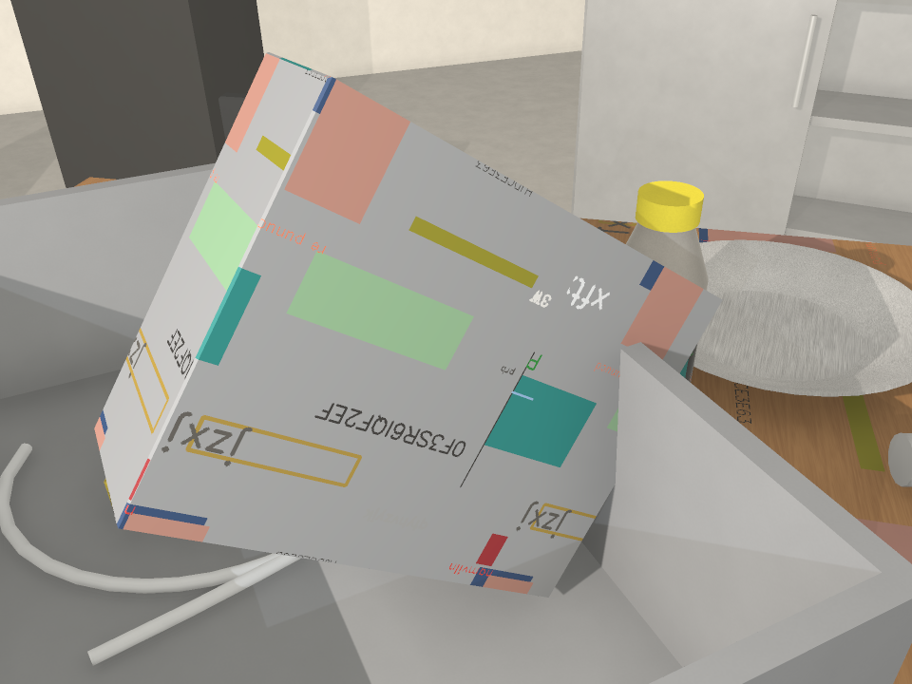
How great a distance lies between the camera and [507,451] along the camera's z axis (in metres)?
0.30

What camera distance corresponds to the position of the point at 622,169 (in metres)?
1.69

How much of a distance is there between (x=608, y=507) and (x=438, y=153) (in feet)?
0.60

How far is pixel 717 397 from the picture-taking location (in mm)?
482

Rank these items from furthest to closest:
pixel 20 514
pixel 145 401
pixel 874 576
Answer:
1. pixel 20 514
2. pixel 145 401
3. pixel 874 576

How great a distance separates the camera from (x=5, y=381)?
48.2 cm

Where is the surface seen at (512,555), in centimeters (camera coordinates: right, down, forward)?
(2.3, 8.6, 32.9)

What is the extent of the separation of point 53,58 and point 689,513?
219.7 centimetres

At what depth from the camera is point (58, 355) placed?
489 millimetres

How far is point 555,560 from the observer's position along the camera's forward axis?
34.3 cm

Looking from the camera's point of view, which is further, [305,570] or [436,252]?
[305,570]

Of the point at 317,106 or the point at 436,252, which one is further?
the point at 436,252

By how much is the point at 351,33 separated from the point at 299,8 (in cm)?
23.0

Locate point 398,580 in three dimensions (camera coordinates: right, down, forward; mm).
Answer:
(-26, 107, 368)

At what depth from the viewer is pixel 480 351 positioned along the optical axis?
280mm

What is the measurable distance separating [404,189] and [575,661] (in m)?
0.21

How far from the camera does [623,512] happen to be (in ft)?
1.12
